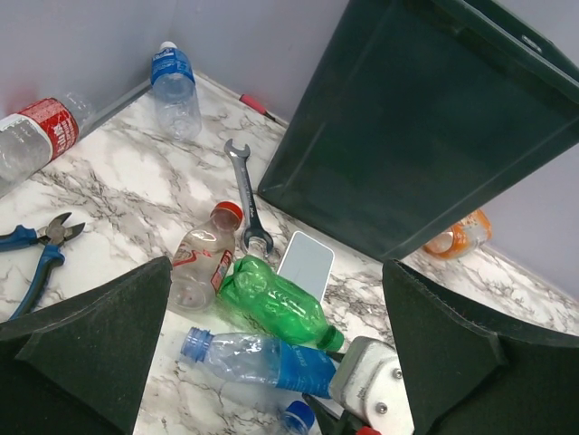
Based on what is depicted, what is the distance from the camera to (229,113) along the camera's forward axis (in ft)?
2.12

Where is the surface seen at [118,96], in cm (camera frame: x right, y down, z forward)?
(-27.2, -19.6, 55.1)

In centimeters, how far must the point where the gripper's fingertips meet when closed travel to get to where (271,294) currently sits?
24.8

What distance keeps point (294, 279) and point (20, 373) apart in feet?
1.29

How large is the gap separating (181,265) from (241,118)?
374 mm

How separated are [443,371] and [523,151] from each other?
380 millimetres

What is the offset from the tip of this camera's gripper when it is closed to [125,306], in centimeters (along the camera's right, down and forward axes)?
(-4.5, 0.7, -4.1)

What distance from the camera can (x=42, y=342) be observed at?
0.237ft

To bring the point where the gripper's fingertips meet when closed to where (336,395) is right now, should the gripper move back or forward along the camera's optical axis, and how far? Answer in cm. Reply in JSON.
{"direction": "forward", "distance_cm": 4.6}

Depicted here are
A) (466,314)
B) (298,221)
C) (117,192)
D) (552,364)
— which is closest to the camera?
(552,364)

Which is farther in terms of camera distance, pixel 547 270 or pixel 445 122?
pixel 547 270

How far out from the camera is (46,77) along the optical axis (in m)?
0.41

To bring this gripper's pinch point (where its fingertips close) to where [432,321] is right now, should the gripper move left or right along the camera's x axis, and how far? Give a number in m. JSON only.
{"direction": "right", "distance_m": 0.045}

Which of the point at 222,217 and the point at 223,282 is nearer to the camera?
the point at 223,282

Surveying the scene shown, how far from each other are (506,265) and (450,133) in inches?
20.41

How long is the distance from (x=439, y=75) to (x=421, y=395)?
1.069 ft

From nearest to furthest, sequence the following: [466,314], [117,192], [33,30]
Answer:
[466,314]
[33,30]
[117,192]

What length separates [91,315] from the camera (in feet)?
0.30

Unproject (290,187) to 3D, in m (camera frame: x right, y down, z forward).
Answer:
(-0.002, -0.050, 0.507)

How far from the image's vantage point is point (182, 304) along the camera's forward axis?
0.38 metres

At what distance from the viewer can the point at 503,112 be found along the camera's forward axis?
0.35 metres

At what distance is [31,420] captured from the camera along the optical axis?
72mm

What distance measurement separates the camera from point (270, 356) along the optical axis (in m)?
0.35

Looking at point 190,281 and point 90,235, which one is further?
point 90,235

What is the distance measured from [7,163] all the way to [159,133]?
0.672 feet

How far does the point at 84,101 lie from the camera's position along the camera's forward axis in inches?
18.03

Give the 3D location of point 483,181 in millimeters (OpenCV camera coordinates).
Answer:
(228, -48, 421)
